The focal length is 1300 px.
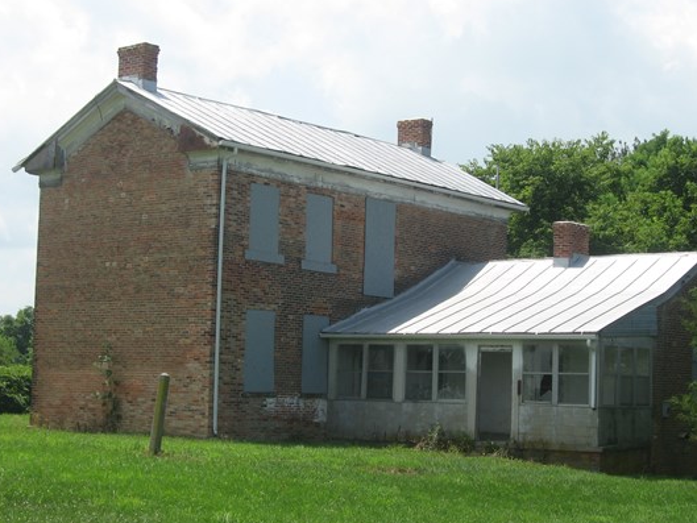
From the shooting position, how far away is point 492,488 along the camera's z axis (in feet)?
57.8

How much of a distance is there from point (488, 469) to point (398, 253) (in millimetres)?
9291

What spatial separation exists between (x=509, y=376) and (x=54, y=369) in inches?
372

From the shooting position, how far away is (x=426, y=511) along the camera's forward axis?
15091 millimetres

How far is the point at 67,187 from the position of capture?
89.7 feet

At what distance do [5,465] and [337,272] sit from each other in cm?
1213

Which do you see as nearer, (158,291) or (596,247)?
(158,291)

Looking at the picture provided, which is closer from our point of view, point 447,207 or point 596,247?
point 447,207

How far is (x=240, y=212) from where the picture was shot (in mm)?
24871

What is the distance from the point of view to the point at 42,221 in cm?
2785

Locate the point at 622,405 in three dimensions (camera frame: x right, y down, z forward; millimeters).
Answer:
(4927, 2582, 23424)

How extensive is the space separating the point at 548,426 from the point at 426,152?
12550mm

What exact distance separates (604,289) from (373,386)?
4.94 meters

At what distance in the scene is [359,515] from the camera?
47.0 feet

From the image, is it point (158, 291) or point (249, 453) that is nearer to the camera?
point (249, 453)

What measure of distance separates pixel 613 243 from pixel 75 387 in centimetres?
2110

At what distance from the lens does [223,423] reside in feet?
80.0

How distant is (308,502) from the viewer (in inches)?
585

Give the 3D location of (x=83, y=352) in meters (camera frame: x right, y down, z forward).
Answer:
(-5.41, 1.86, 26.67)

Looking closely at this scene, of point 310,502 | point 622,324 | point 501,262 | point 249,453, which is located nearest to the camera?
point 310,502

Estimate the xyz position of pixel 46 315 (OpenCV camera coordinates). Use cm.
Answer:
(-637, 114, 2755)

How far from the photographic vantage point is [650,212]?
41.9m

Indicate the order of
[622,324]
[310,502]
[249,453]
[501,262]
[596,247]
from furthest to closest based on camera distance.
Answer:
[596,247] > [501,262] > [622,324] > [249,453] > [310,502]
